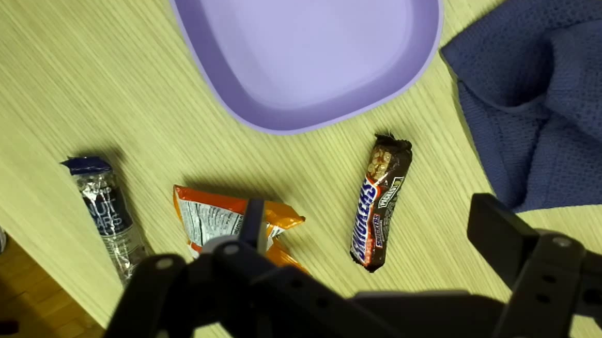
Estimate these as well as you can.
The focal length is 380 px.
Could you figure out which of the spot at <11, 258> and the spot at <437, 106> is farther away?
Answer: The spot at <11, 258>.
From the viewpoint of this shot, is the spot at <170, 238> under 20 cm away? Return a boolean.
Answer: False
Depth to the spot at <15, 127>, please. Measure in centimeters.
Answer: 34.1 cm.
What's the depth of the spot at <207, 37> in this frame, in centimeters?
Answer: 30.5 cm.
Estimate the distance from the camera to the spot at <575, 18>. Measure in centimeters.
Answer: 28.1 cm.
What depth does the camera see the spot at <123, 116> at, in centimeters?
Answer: 33.5 cm.
